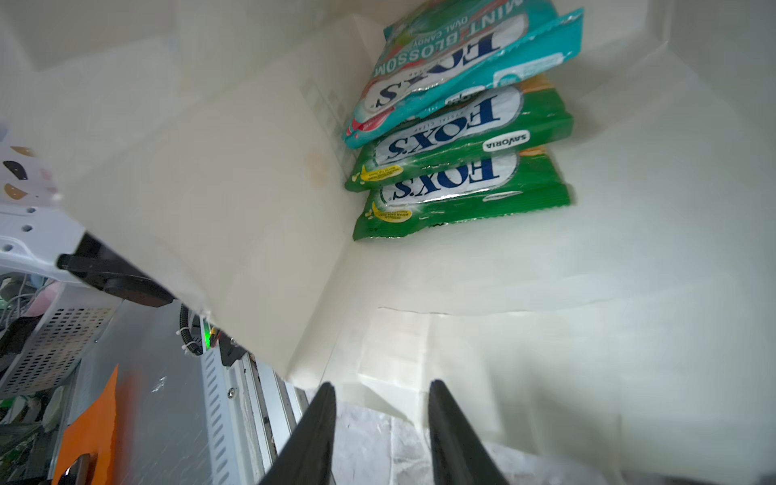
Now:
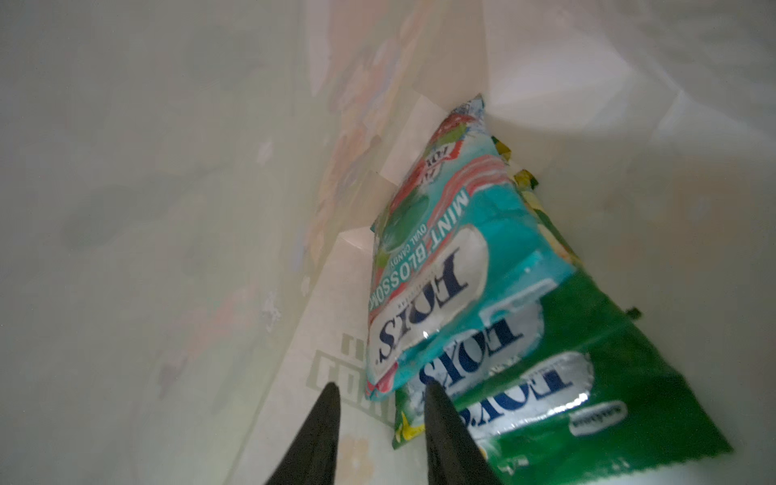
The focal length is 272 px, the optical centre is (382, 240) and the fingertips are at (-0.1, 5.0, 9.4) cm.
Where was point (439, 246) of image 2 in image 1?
[476, 33]
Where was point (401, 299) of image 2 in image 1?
[415, 70]
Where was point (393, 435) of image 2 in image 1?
[348, 179]
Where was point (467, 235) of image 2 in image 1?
[515, 20]
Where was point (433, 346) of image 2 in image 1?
[433, 92]
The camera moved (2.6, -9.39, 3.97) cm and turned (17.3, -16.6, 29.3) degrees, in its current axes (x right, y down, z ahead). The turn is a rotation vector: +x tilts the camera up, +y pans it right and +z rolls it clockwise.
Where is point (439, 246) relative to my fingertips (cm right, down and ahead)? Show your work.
In image 1: (476, 33)
Lens distortion: small
With the camera's turn undone = (476, 33) rotated by (-17.3, 16.6, -29.3) degrees = (456, 93)
Parallax in y = 93 − 246 = -153 px
Pixels from centre = 93 − 240 = -147 px
Depth = (focal length × move down − pixels from centre × move ahead) / parallax = (272 × (-9.39) − (-147) × 3.97) / (-153) = (-2554.08 − (-583.59)) / (-153) = -1970.49 / (-153) = 12.9 cm
Right of the camera = (x − centre x) × depth / focal length = (439 − 382) × 12.9 / 272 = 2.7 cm
Down from the camera = (y − centre y) × depth / focal length = (246 − 240) × 12.9 / 272 = 0.3 cm
From the fingertips = (right, down, depth) − fingertips = (2.7, 0.3, 12.9) − (-0.1, 5.0, 9.4) = (2.8, -4.7, 3.5) cm
Between the fingers? no
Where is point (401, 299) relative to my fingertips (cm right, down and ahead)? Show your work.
In image 1: (415, 70)
Lens distortion: small, but non-square pixels can throw off triangulation
Estimated depth ≈ 15.5 cm
Right of the camera ≈ 1.1 cm
Down from the camera ≈ 3.1 cm
From the fingertips = (right, down, depth) − fingertips = (1.1, 3.1, 15.5) − (-0.1, 5.0, 9.4) = (1.2, -1.9, 6.1) cm
Between the fingers? no
